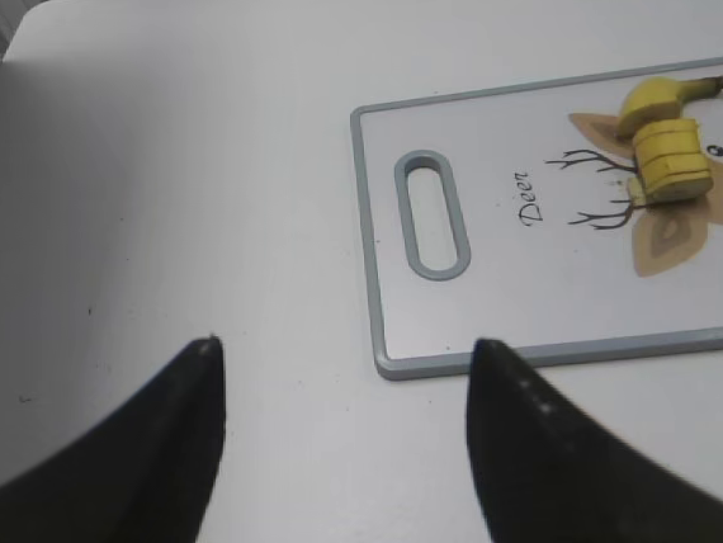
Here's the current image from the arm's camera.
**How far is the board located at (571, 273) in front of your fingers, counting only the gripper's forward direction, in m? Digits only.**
0.238

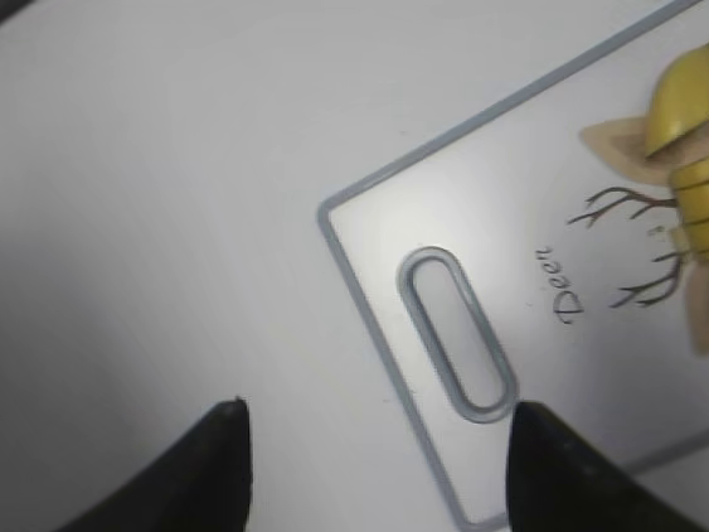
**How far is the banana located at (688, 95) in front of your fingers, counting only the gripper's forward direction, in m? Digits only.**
0.220

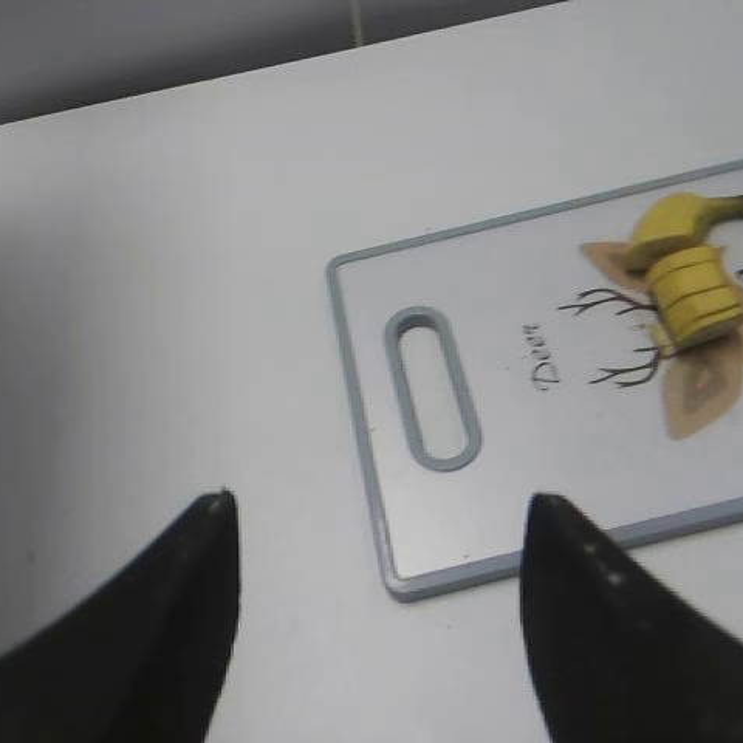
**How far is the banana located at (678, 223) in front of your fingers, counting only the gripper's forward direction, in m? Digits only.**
0.330

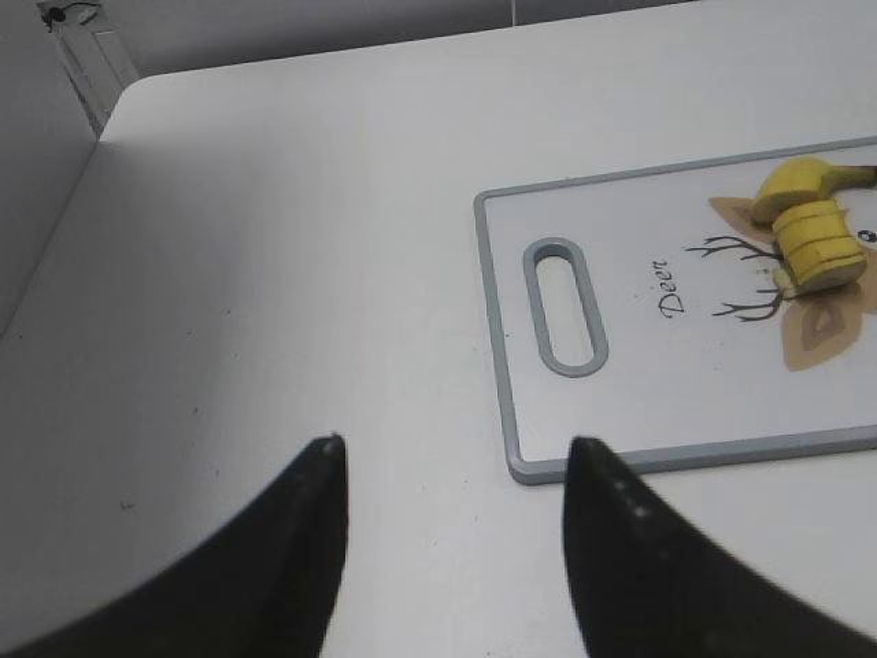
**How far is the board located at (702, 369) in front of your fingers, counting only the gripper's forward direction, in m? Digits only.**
0.240

